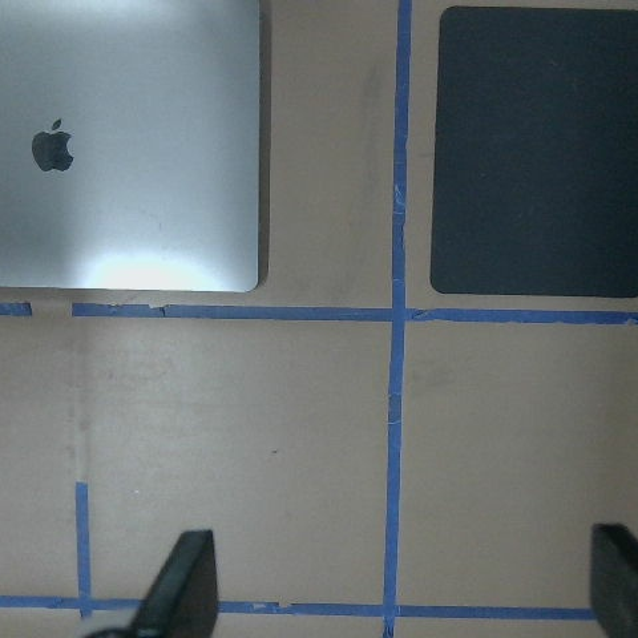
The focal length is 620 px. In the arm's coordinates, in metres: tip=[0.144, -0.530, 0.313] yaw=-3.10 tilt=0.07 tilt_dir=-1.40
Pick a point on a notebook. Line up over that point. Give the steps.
Notebook: pixel (93, 145)
Spot straight below the gripper: (374, 378)
Offset right in the image: about -0.203 m
Offset up in the image: about 0.179 m
Image right, in the arm's axes = (cos(yaw), sin(yaw)) = (cos(-3.10), sin(-3.10)) = (-0.999, -0.042)
Image up, in the arm's axes = (-sin(yaw), cos(yaw)) = (0.042, -0.999)
Move = offset right * image right + offset up * image up = -0.203 * (-0.999, -0.042) + 0.179 * (0.042, -0.999) = (0.210, -0.170) m
Target = tip + move = (0.144, -0.530) + (0.210, -0.170) = (0.354, -0.700) m
Length of the move = sqrt(0.210^2 + (-0.170)^2) = 0.270 m
Lined up to begin with (within 0.02 m)? 0.270 >= 0.02, so no
